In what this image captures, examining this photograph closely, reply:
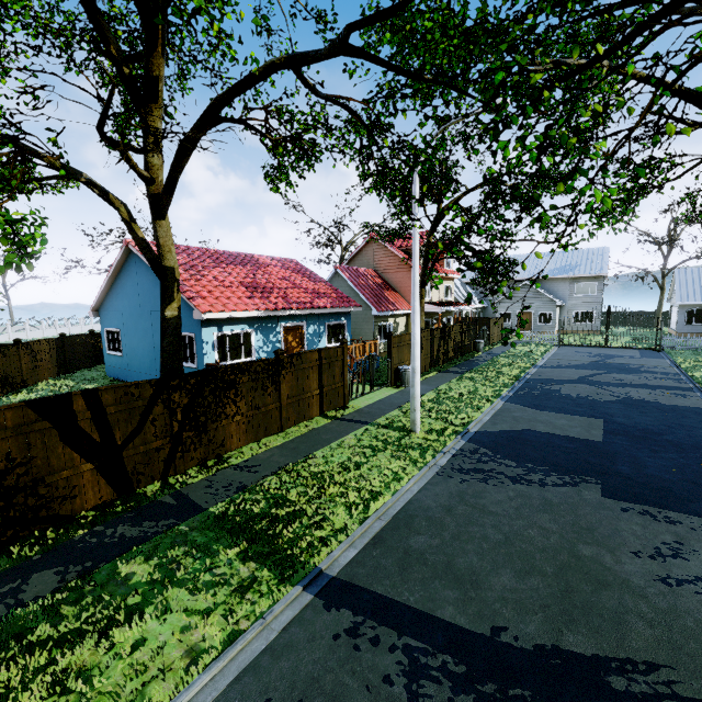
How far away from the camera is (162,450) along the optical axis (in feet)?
26.7

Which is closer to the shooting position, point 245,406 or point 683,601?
point 683,601

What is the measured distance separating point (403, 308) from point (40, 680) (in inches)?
971

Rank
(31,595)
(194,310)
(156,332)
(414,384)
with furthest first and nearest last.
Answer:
(156,332) → (194,310) → (414,384) → (31,595)

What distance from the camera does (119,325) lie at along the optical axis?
59.5 feet

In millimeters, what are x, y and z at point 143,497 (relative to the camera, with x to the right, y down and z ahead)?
(-4370, 3078, 7379)

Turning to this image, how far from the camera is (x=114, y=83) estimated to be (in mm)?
6102

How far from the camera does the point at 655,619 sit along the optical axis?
4590mm

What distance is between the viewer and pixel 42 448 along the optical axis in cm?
637

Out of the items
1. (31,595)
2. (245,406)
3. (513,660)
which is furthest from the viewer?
(245,406)

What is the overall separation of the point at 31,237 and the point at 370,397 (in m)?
11.8

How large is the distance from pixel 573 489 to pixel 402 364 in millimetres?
10338

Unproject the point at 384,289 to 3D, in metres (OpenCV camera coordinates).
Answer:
(2.59, -4.80, 27.19)

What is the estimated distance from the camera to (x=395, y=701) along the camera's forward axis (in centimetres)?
372

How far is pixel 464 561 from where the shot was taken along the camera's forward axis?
5695 millimetres

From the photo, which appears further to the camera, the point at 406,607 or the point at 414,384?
the point at 414,384

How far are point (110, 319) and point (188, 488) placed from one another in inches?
588

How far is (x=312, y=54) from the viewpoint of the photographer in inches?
233

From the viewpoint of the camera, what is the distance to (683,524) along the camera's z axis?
6477mm

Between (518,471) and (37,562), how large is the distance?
9.70 m

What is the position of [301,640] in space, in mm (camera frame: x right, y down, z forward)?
(-630, 3648, 4430)

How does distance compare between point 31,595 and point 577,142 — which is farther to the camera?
point 577,142

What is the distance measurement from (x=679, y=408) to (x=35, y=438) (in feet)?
63.1
